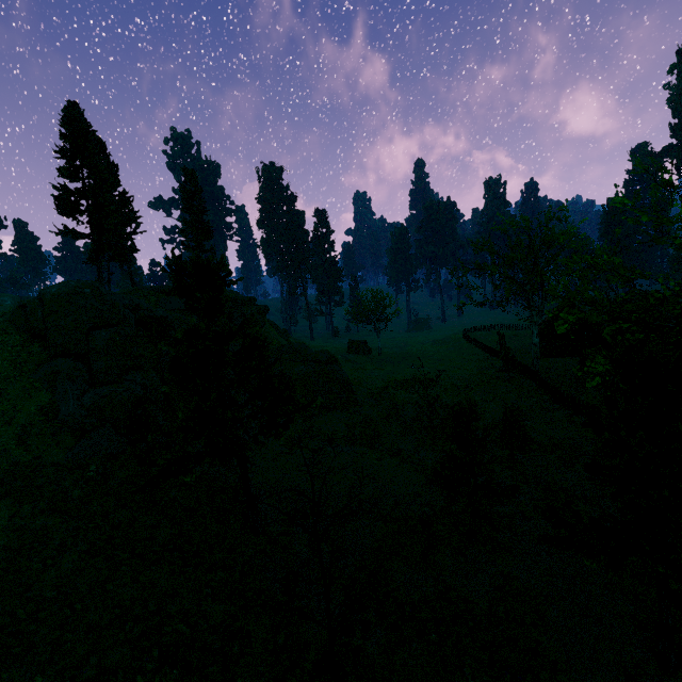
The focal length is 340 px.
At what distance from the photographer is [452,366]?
4400 centimetres

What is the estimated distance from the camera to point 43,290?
22578 mm

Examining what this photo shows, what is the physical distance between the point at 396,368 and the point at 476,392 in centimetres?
1261

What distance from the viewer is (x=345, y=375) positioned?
3152cm

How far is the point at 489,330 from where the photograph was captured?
70.1 meters

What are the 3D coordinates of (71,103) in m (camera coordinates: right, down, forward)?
(-22.51, -19.84, 28.53)

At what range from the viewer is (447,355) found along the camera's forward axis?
5128 cm

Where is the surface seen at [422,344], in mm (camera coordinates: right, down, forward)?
(16107, 737, 67375)

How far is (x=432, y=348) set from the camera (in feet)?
202

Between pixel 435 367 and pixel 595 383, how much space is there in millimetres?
34884

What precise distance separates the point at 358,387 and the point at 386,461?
1607 cm

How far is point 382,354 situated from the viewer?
55.9m

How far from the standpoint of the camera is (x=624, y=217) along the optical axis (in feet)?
35.4

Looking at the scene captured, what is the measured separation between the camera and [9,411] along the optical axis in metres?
19.5

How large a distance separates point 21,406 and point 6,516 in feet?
27.1

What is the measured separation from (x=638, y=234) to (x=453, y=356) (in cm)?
6491

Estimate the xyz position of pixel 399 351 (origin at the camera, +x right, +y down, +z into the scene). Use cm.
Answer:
(1083, 189, 6359)
